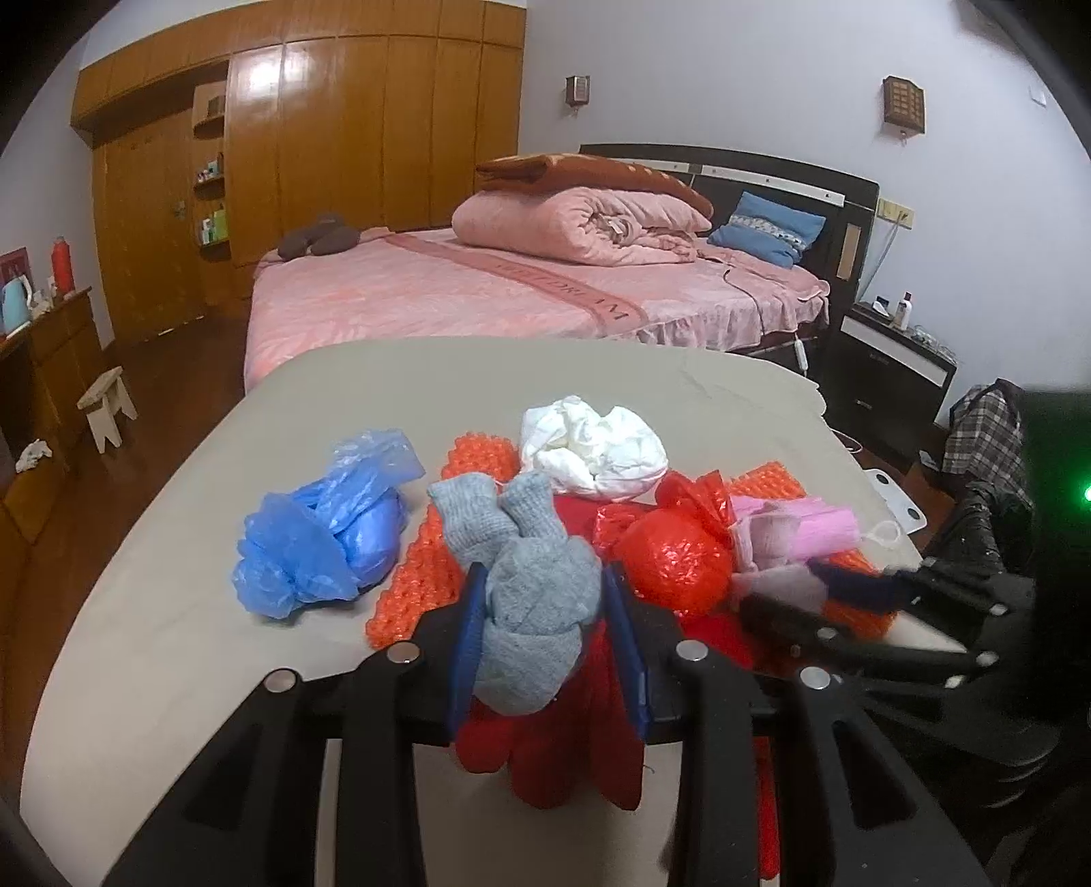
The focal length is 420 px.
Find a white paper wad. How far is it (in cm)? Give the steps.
Position in the image: (593, 454)
Endpoints: (521, 435), (668, 463)
Apparent span = √((668 − 521)² + (463 − 435)²) = 150 px
Physical span ≈ 7.3 cm
Depth = focal length × physical span / apparent span = 420 × 7.3 / 150 = 20.4 cm
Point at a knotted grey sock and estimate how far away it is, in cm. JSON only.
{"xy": [532, 615], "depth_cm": 10.6}
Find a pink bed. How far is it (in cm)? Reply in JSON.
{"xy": [511, 293], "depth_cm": 79.9}
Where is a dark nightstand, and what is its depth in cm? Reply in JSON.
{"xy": [886, 382], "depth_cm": 110.8}
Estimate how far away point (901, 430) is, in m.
1.106
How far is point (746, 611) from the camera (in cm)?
15.4
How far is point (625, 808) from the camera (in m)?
0.103
